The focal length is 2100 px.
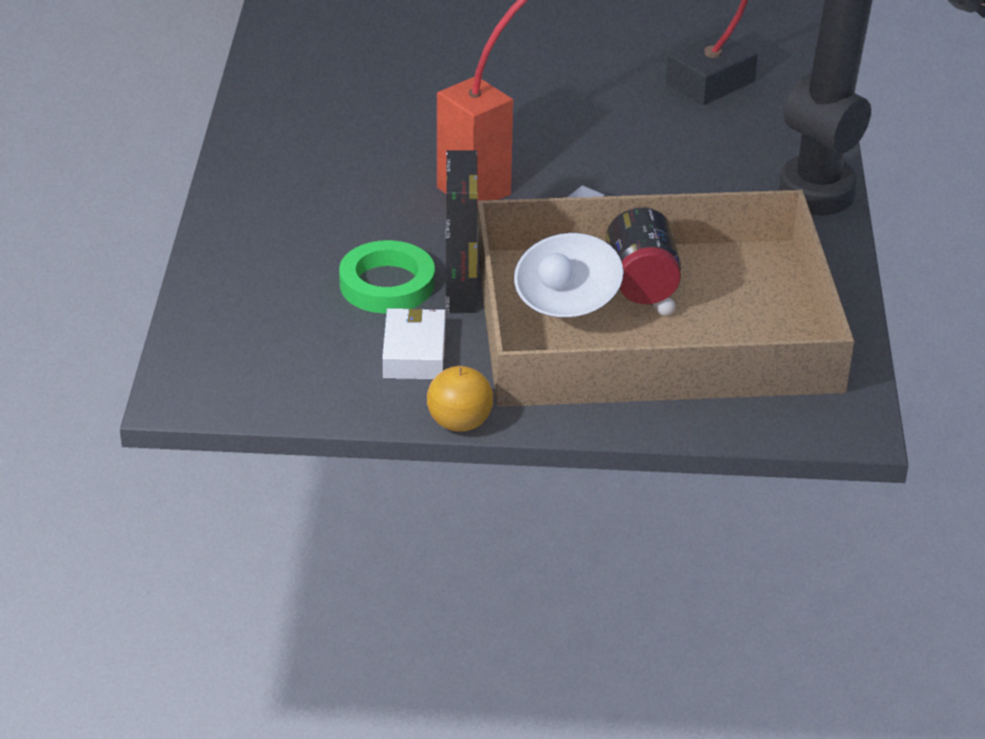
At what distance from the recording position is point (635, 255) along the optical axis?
2.445 m

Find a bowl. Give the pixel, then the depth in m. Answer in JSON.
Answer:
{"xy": [585, 284], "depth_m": 2.475}

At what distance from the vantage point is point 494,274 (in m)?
2.563

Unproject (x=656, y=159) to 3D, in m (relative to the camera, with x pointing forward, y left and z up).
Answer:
(2.771, -0.216, 0.277)

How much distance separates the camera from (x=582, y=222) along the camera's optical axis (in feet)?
8.482

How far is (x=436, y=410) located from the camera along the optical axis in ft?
7.574

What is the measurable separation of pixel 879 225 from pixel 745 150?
1.435 meters

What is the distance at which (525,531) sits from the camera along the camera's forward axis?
346.6cm

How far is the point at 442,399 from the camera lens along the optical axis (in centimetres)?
230.0

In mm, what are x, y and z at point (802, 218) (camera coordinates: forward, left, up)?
(2566, -379, 184)

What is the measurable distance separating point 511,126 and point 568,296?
28.3cm

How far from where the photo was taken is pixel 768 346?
235.1 cm

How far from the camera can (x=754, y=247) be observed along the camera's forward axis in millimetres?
2615

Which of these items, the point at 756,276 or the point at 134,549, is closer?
the point at 756,276

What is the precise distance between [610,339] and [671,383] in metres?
0.126

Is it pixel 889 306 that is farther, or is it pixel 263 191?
pixel 889 306

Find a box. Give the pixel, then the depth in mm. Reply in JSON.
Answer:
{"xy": [462, 230], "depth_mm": 2431}

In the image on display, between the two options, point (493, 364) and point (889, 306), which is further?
point (889, 306)

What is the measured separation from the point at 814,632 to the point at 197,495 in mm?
1043
